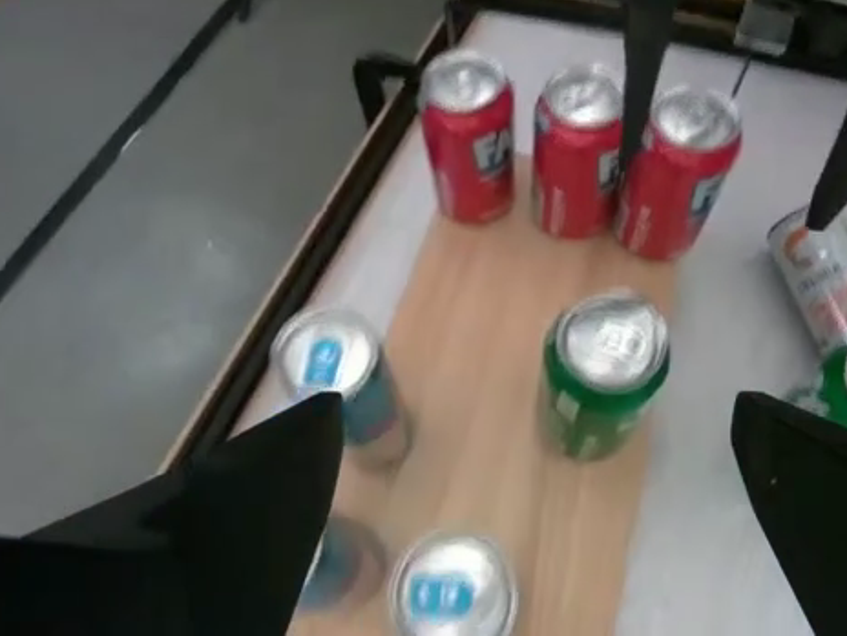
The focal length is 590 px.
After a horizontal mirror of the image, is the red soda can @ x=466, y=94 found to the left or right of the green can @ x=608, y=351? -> right
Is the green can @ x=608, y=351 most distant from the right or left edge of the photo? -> left
